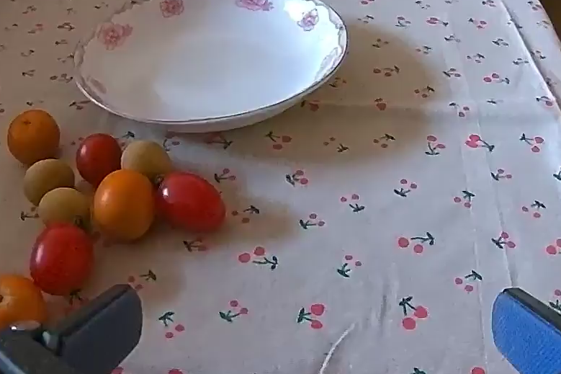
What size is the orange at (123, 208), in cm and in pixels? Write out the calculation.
Physical size ≈ 3.5 cm
Edge pixels: (121, 239), (126, 169)
Size in the image = √((126 − 121)² + (239 − 169)²) = 70 px
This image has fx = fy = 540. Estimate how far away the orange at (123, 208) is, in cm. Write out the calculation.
Distance = focal length × physical size / size in the image = 540 × 3.5 / 70 = 27.0 cm
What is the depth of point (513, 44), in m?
0.410
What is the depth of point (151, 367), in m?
0.215
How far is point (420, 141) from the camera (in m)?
0.325
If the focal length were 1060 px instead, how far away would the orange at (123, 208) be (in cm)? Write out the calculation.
Distance = focal length × physical size / size in the image = 1060 × 3.5 / 70 = 53.0 cm
